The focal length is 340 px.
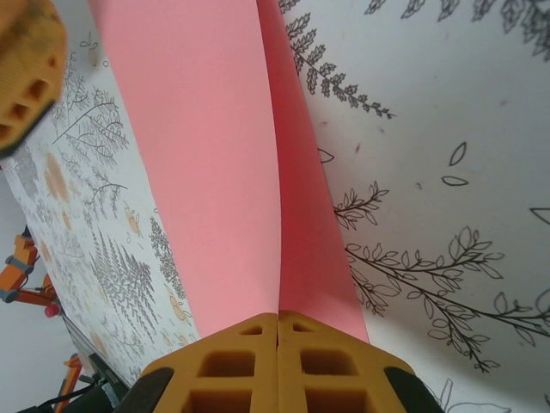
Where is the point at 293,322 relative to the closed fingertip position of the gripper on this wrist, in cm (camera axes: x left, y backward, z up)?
(-0.4, 1.0, 0.5)

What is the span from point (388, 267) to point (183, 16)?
96 millimetres

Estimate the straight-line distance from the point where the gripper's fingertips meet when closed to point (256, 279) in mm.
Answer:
26

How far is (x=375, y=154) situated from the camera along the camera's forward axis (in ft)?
0.26

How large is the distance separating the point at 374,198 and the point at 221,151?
0.05 m

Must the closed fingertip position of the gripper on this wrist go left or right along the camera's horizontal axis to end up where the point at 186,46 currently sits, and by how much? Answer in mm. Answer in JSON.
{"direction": "left", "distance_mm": 30}

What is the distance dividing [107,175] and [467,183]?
202 mm

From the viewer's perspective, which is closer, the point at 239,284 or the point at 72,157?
the point at 239,284

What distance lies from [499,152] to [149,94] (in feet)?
0.41

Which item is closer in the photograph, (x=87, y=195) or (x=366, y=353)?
(x=366, y=353)

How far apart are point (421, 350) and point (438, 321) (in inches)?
0.47

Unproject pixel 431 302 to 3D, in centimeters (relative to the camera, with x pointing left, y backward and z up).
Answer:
(-3.8, -8.1, -2.3)

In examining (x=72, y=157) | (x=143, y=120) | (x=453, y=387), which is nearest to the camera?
(x=453, y=387)

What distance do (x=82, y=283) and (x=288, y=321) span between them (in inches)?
15.39

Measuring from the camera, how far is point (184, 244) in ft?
0.53

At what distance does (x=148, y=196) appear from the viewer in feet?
0.58

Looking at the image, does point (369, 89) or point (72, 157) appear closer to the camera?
point (369, 89)

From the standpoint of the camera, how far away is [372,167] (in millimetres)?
80

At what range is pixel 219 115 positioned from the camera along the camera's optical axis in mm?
106

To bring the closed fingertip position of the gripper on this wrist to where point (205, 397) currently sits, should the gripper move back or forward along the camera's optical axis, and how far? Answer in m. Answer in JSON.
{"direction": "back", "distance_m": 0.034}

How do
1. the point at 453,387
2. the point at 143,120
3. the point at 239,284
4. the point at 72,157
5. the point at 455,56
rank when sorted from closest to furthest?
the point at 455,56 < the point at 453,387 < the point at 239,284 < the point at 143,120 < the point at 72,157

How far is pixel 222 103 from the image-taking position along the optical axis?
10.4 centimetres

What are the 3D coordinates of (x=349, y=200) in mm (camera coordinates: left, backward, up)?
(-19, -88, 1)

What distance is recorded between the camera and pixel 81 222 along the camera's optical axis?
11.81 inches

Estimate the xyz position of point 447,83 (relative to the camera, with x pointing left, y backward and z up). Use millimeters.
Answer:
(-32, -63, 23)

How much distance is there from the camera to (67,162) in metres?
0.27

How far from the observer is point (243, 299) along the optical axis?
0.13 metres
